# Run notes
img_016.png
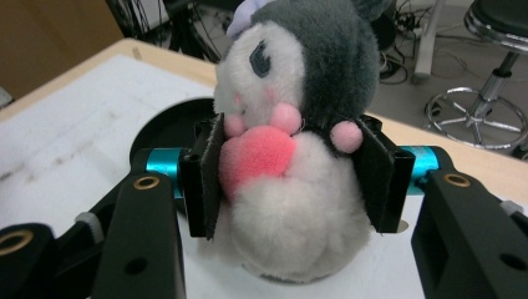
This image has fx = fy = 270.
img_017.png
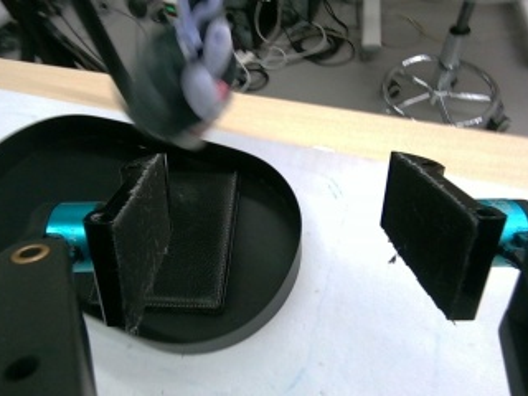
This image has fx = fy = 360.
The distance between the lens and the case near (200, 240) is 25.3 cm.
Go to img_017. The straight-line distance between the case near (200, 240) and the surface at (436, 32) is 158.0 cm.
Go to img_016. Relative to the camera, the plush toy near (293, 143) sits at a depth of 9.1 cm.
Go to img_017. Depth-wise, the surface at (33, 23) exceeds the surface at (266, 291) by 83.9 cm.
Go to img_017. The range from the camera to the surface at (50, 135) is 33.8 cm.
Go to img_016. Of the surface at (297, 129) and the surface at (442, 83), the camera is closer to the surface at (297, 129).
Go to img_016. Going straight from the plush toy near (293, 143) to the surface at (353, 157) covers 2.7 cm.
